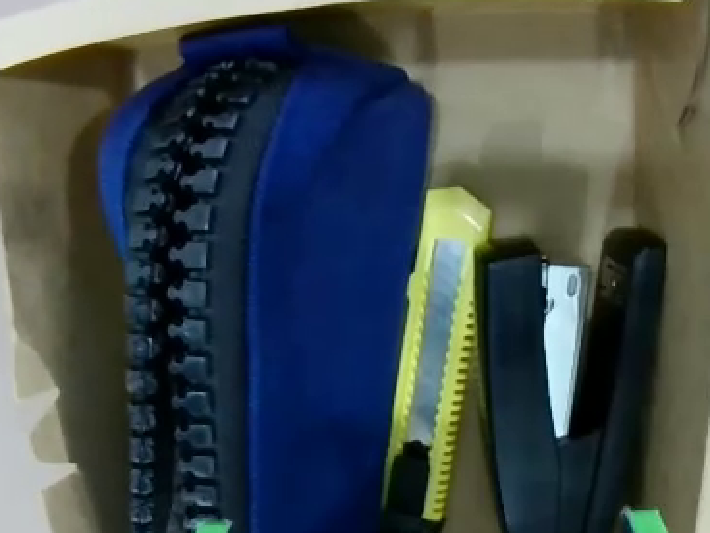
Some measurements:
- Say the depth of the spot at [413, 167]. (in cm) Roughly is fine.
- ~21 cm
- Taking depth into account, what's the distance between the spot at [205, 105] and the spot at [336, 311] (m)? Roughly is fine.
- ~0.06 m
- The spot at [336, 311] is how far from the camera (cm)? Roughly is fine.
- ~19 cm
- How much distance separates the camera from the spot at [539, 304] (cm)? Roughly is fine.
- ~21 cm
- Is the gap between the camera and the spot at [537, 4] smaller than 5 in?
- No
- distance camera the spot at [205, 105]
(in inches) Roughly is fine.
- ~6 in
